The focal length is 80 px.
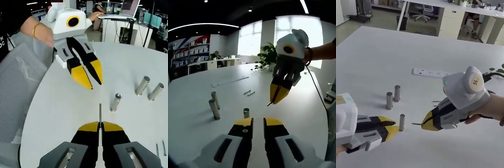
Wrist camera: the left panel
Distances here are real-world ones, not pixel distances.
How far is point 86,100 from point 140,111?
0.15 meters

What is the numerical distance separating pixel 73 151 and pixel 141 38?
212.5 cm

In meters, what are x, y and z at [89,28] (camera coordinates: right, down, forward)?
(0.183, -2.702, 3.539)

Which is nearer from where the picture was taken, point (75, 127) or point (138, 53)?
point (75, 127)

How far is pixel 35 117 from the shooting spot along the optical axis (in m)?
0.20

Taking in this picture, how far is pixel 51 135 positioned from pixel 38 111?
0.08m

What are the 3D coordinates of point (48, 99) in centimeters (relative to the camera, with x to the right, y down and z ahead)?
(-10.9, 4.7, 23.6)

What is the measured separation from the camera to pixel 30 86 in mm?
275

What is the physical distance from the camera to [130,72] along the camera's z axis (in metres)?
0.28

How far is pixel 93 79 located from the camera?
0.27m

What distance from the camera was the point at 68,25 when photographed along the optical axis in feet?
0.44

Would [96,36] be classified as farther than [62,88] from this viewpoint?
Yes

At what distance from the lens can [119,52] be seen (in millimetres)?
376

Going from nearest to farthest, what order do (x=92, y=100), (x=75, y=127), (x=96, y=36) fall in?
(x=75, y=127) → (x=92, y=100) → (x=96, y=36)

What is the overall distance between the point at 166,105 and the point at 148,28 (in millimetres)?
1720

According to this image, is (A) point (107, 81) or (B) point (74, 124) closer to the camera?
(B) point (74, 124)

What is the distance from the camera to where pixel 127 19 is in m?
0.38

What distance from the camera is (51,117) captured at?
0.20m

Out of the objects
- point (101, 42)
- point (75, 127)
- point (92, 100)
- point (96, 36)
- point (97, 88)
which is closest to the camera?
point (75, 127)

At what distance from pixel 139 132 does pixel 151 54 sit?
0.46 m

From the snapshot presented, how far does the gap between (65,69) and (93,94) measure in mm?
155

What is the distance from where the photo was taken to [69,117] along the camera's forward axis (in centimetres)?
19.7

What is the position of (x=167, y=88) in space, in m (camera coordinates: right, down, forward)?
(0.319, 0.015, 0.207)
